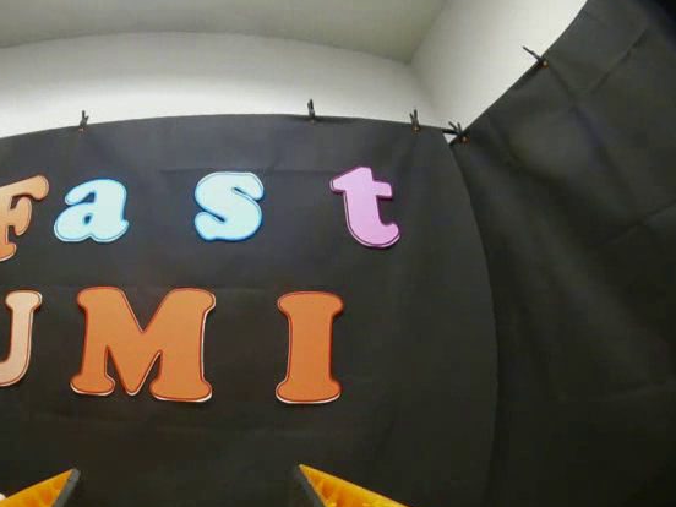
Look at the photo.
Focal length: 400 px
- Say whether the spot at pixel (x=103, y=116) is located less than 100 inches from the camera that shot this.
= Yes.
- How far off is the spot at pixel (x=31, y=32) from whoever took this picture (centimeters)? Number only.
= 179.1
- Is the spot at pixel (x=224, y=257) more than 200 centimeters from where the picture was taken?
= No.
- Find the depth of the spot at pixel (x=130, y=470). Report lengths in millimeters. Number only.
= 697
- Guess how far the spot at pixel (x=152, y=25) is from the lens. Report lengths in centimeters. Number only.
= 210.1
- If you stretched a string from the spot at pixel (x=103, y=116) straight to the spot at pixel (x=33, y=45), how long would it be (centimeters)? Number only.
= 170.5
